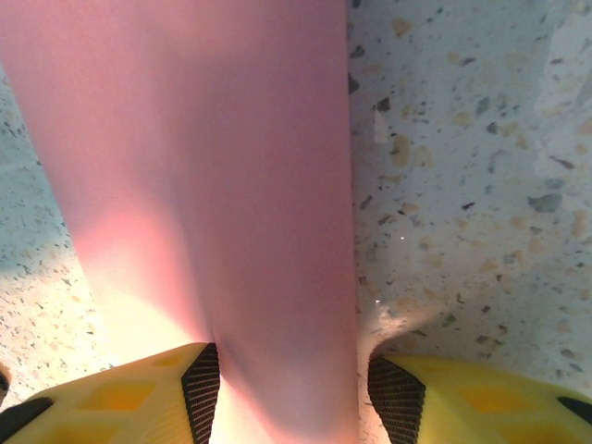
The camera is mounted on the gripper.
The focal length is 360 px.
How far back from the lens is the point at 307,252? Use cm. roughly 7.7 cm
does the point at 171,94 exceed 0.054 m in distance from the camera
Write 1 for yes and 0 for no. 1
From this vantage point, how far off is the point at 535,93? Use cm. roughly 5.5 cm
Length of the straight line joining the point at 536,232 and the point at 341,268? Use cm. roughly 3.7 cm
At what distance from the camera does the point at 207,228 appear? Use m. roughly 0.084 m
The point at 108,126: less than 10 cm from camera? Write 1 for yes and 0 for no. 1
